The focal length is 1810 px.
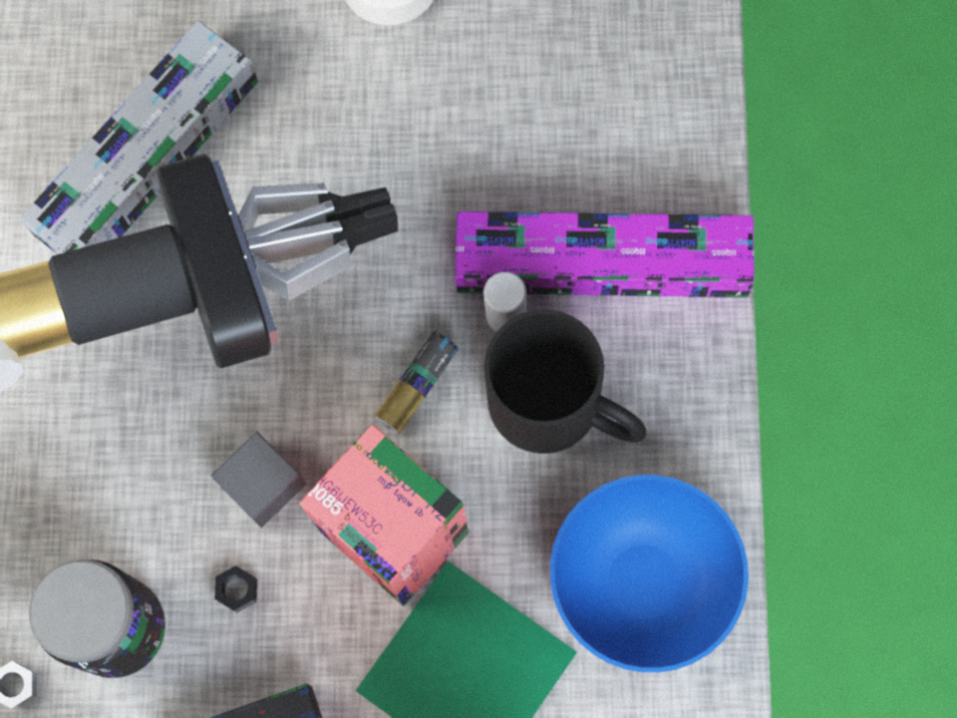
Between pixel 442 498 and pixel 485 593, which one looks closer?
pixel 442 498

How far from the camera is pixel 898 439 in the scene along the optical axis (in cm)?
212.9

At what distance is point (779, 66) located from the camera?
2.25m

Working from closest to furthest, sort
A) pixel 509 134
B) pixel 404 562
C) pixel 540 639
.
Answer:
pixel 404 562
pixel 540 639
pixel 509 134

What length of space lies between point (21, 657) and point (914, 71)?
145.7 cm

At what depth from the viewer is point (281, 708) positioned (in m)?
1.14

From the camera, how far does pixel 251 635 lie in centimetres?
118.4

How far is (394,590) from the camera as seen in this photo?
1104 millimetres

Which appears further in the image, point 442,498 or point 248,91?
point 248,91

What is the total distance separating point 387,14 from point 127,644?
1.544 ft

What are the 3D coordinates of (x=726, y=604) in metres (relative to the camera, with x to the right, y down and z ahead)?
(0.157, 0.156, 1.153)

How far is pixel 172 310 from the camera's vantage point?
1.10m

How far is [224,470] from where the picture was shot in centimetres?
117.4

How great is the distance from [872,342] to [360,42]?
1.05 m

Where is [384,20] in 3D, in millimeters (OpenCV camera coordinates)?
(-66, -238, 1277)

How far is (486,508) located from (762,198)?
110.2 centimetres

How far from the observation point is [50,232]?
3.984 feet
